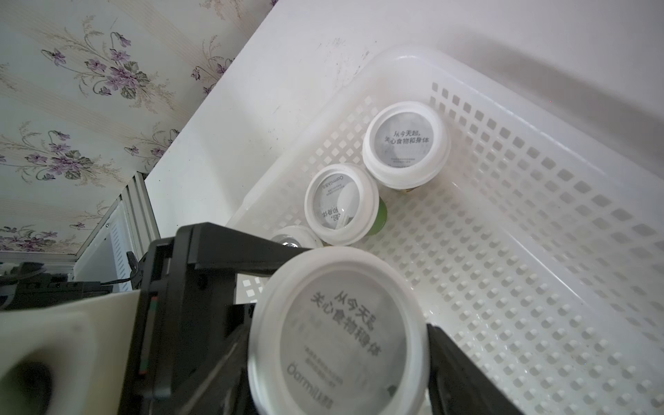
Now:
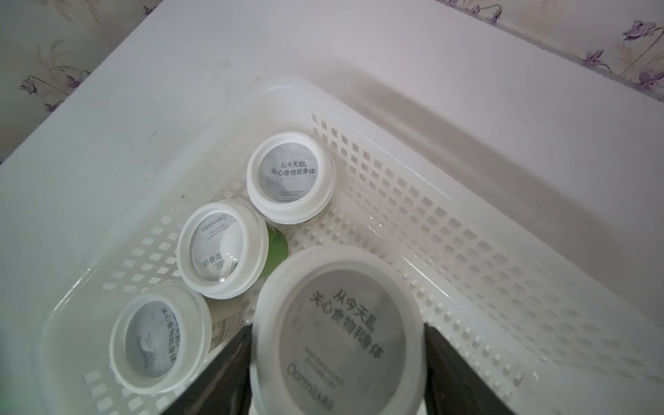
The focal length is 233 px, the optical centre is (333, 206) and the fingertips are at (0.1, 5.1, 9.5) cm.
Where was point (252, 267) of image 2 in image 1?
[362, 224]
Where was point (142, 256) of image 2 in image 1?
[279, 204]
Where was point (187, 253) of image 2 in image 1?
[311, 204]
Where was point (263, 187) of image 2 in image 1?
[377, 153]
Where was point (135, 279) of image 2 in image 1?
[272, 221]
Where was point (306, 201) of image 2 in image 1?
[417, 168]
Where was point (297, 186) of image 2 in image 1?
[409, 154]
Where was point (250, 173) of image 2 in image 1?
[368, 139]
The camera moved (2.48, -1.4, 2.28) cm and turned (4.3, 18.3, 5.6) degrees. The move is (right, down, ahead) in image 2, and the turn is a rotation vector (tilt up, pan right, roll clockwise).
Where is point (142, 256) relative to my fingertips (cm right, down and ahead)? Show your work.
Same point in image 1: (279, 204)
Lens distortion: small
Corrected for the turn = (279, 204) rotated by (-4.3, -18.3, -5.6) degrees = (192, 233)
Shift in x = 192 − 142 = 50 px
Pixels from centre = 192 − 333 = -141 px
Depth = (focal length × move right − pixels from centre × move ahead) / shift = (233 × 2.48 − (-141) × 2.28) / 50 = (577.84 − (-321.48)) / 50 = 899.32 / 50 = 18.0 cm
Right of the camera ≈ -14.8 cm
Down from the camera ≈ 3.6 cm
From the fingertips = (right, down, depth) − fingertips = (-14.8, 3.6, 18.0) − (0.1, 5.1, 9.5) = (-14.9, -1.5, 8.5) cm
If I closed now, would that point be between the fingertips? no
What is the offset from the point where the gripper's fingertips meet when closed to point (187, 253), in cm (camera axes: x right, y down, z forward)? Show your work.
Same point in image 1: (311, 204)
Lens distortion: small
Corrected for the turn = (311, 204) rotated by (-4.3, -18.3, -5.6) degrees = (231, 228)
Shift in x = 231 − 187 = 44 px
Pixels from centre = 231 − 333 = -102 px
Depth = (focal length × move right − pixels from centre × move ahead) / shift = (233 × 2.48 − (-102) × 2.28) / 44 = (577.84 − (-232.56)) / 44 = 810.4 / 44 = 18.4 cm
Right of the camera ≈ -11.6 cm
Down from the camera ≈ 3.5 cm
From the fingertips = (right, down, depth) − fingertips = (-11.6, 3.5, 18.4) − (0.1, 5.1, 9.5) = (-11.7, -1.6, 8.9) cm
If I closed now, would that point be between the fingertips? no
